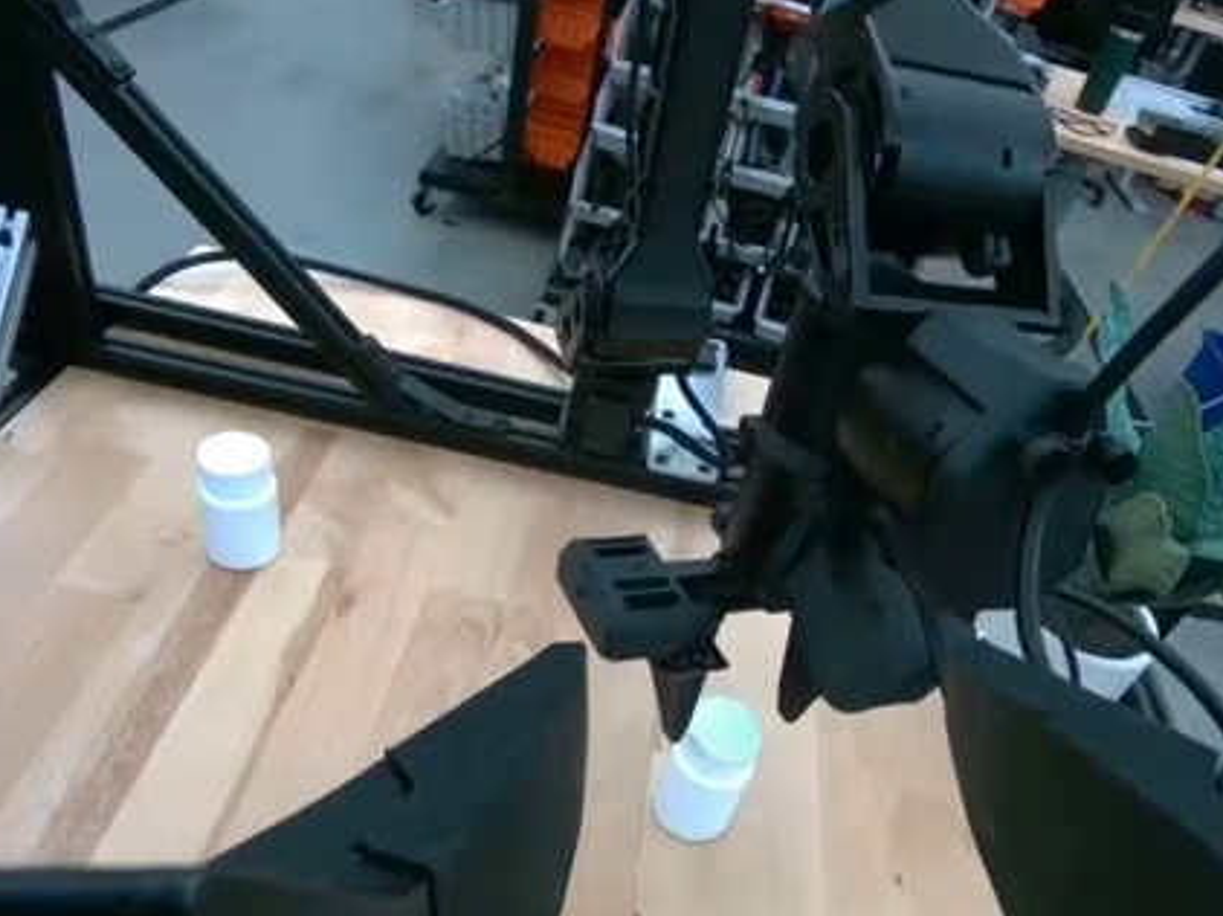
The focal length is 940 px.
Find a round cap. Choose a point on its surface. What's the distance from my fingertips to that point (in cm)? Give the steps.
Where the fingertips would meet: at (764, 677), depth ~ 10.9 cm
Round cap: at (236, 453), depth ~ 49.6 cm
Forward = object depth - fingertip depth = 49.6 - 10.9 = 38.7 cm
Right of the fingertips ~ -24.3 cm
Down from the fingertips ~ -5.3 cm
Total distance = sqrt(forward**2 + right**2 + down**2) = sqrt(38.7**2 + (-24.3)**2 + (-5.3)**2) = 46.0 cm
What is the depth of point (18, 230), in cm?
54.9
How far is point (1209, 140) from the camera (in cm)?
200.4
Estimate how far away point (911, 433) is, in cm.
26.4
